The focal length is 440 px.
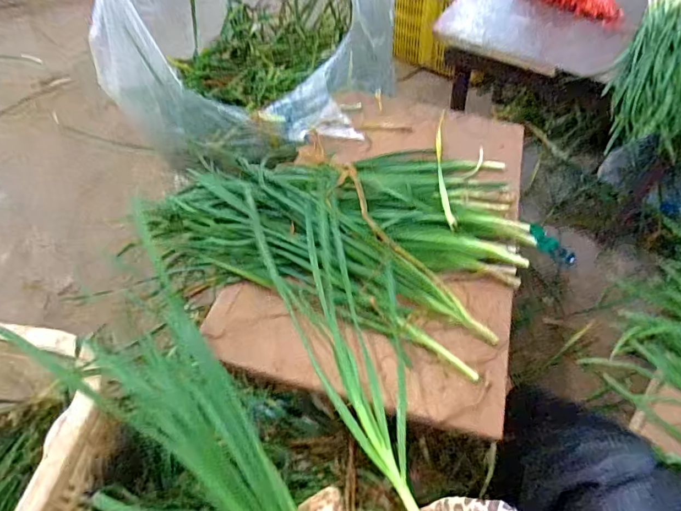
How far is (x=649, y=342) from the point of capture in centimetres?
43.7

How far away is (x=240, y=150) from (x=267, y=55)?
14.02 inches

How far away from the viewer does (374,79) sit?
82.8 cm

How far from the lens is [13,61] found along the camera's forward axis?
1.430 meters

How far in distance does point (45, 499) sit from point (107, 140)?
1.027m

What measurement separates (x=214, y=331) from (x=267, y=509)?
222 millimetres

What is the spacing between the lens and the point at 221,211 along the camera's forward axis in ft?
1.956

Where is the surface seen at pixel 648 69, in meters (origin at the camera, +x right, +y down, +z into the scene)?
(0.532, -0.322, 0.705)

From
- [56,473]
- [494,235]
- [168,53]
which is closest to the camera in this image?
[56,473]

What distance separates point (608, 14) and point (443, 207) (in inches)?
26.18

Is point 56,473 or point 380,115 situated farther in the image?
point 380,115

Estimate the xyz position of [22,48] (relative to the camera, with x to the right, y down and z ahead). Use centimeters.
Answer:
(-98.5, -64.6, 146.9)

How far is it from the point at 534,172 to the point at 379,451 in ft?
3.546

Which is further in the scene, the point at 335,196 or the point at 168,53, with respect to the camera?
the point at 168,53

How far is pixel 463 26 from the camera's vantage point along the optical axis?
0.851 metres

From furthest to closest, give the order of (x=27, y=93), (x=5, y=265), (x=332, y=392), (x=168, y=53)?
(x=27, y=93), (x=5, y=265), (x=168, y=53), (x=332, y=392)

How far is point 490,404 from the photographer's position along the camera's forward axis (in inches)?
18.04

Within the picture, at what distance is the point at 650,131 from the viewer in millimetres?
659

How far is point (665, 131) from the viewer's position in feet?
2.120

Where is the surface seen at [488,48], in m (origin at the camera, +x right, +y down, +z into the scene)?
(0.283, -0.393, 0.808)

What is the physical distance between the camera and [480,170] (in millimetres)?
677

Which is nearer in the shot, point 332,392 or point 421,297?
point 332,392

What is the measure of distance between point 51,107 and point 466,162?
1248 mm
